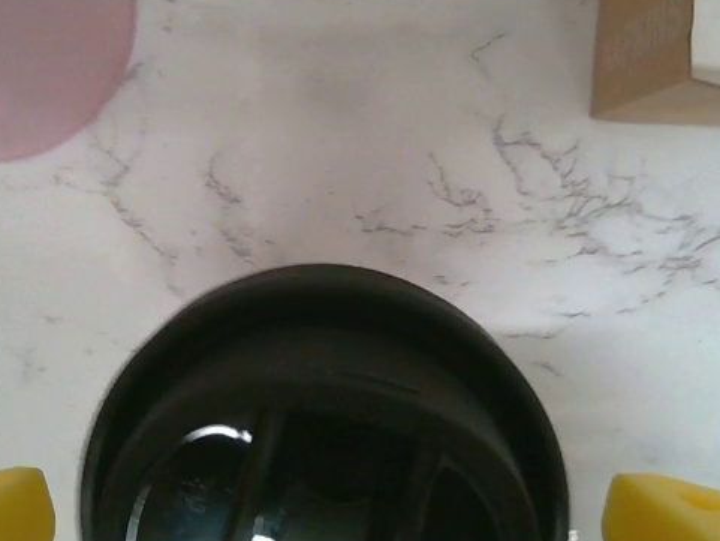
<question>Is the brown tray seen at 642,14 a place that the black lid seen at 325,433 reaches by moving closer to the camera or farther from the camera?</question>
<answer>Farther.</answer>
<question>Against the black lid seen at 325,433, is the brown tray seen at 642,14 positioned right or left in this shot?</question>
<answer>Right.</answer>
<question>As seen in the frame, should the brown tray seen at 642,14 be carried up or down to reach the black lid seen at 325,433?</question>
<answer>Down.</answer>
